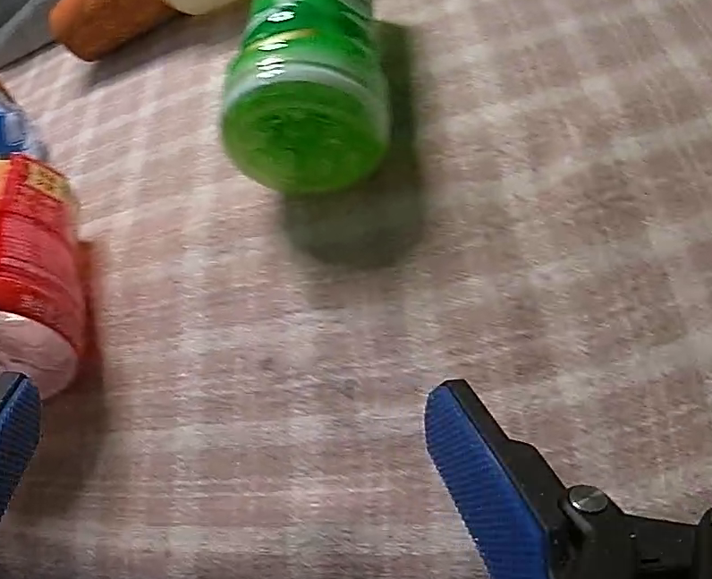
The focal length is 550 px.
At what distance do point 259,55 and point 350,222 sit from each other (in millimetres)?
69

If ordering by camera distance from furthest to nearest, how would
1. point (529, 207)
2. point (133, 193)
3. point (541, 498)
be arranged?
point (133, 193), point (529, 207), point (541, 498)

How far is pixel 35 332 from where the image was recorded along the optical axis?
0.569 feet

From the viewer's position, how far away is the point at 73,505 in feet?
0.612

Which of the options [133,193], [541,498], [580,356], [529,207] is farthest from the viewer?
[133,193]

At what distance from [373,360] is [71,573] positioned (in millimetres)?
144

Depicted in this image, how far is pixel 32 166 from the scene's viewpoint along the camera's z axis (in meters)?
0.198

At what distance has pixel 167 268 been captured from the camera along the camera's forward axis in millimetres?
223

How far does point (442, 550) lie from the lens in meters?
0.149

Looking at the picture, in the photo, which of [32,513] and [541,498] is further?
[32,513]

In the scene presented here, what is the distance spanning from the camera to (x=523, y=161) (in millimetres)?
193

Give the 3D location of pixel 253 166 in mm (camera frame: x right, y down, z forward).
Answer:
(-37, -45, 196)

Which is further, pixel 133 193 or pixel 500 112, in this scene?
pixel 133 193

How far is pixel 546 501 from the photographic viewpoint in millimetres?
81

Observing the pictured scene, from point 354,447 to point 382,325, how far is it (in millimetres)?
41

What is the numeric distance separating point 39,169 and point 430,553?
0.686 feet

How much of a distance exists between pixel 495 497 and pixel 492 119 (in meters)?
0.156

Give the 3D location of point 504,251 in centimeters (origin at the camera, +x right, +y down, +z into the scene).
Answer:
(5.0, -1.2, 18.2)

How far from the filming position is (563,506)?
0.080 meters

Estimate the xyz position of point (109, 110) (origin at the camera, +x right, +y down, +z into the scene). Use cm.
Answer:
(-14.5, -10.7, 29.3)

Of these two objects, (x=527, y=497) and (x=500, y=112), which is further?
(x=500, y=112)

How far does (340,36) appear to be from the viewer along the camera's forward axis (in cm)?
18.0
